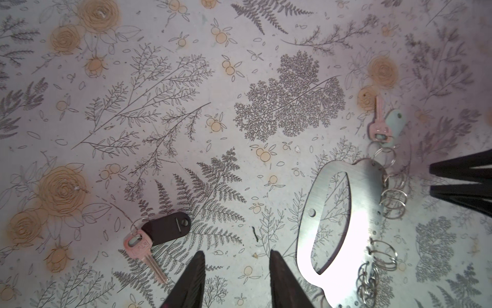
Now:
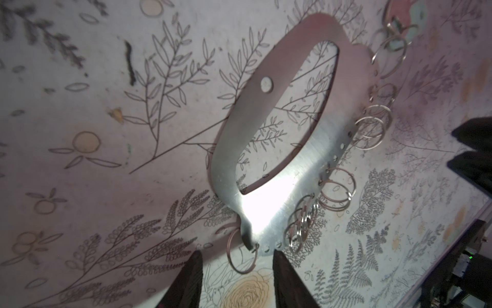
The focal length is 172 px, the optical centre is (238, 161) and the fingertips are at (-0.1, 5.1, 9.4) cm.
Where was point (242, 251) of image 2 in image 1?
out of view
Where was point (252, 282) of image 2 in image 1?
out of view
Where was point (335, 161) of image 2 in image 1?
[375, 234]
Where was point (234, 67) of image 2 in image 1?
[293, 212]
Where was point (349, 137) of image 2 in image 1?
[379, 215]
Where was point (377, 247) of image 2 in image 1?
[469, 289]
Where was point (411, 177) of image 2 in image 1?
[472, 214]
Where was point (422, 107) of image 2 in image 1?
[444, 159]
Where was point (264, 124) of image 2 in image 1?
[318, 231]
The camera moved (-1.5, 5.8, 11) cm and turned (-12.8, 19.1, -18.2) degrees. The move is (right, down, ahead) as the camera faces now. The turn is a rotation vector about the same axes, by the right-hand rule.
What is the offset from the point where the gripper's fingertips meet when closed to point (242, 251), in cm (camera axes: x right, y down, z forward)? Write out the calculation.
Match in image 1: out of view, so can't triangulate
Depth ≈ 11.0 cm
Right of the camera ≈ 0.2 cm
Down from the camera ≈ 5.3 cm
From the fingertips = (right, down, depth) − fingertips = (0.2, 5.3, 11.0) − (-0.1, 5.1, 9.4) = (0.3, 0.2, 1.6) cm
Between the fingers? maybe
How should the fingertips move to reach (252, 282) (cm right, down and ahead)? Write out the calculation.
Match in image 1: out of view, so can't triangulate
Depth ≈ 11.9 cm
Right of the camera ≈ 1.0 cm
Down from the camera ≈ 7.8 cm
From the fingertips = (right, down, depth) − fingertips = (1.0, 7.8, 11.9) − (-0.1, 5.1, 9.4) = (1.1, 2.7, 2.5) cm
Between the fingers? no
